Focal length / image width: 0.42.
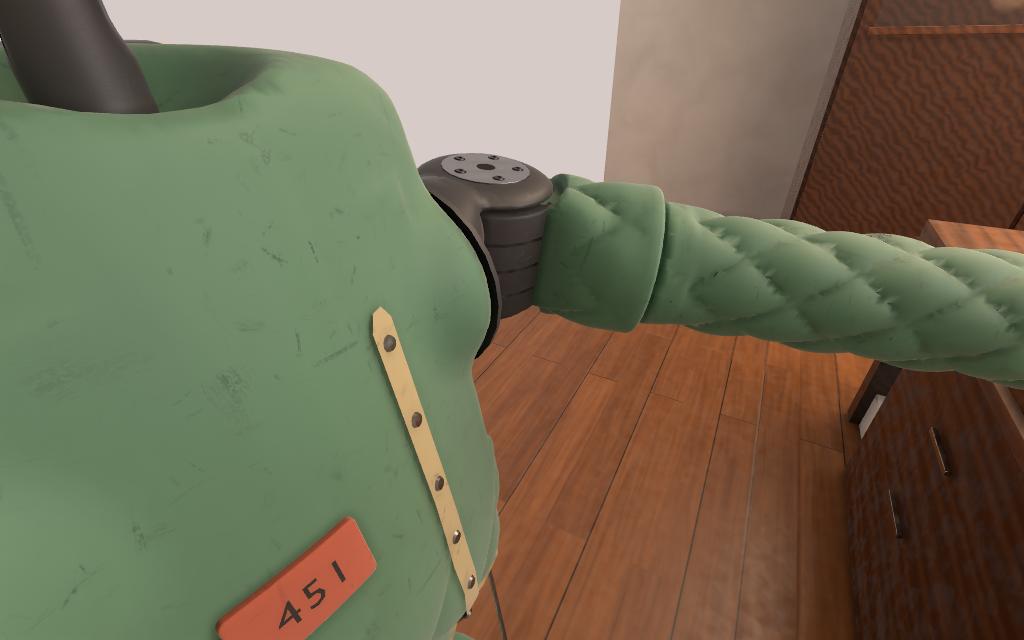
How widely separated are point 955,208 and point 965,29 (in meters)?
0.784

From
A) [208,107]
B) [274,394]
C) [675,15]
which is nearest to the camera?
[208,107]

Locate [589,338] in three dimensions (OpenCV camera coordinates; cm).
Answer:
(39.0, 9.3, 225.8)

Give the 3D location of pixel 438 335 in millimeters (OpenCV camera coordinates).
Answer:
(-47, 10, 290)

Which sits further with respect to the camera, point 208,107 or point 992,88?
point 992,88

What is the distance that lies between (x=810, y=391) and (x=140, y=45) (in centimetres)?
226.4

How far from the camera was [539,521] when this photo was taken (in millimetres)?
1415

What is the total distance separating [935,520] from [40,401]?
136.7cm

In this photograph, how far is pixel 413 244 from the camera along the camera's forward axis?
0.270 metres

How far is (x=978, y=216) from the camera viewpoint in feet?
7.104

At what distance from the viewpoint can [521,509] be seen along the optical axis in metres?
1.452

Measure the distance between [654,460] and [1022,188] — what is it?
2171 mm

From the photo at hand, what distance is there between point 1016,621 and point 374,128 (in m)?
1.083

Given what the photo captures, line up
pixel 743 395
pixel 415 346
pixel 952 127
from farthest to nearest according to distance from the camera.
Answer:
1. pixel 952 127
2. pixel 743 395
3. pixel 415 346

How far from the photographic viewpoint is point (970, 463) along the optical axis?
880 millimetres

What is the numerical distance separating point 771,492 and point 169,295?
5.766ft

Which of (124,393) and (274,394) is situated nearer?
(124,393)

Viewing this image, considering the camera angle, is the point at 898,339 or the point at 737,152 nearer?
the point at 898,339

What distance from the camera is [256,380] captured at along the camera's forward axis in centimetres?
18.1

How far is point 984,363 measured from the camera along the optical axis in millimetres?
351

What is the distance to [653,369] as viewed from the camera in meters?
2.044

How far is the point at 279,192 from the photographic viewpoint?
0.599 ft

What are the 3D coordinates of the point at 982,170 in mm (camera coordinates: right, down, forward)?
(2182, -693, 2083)
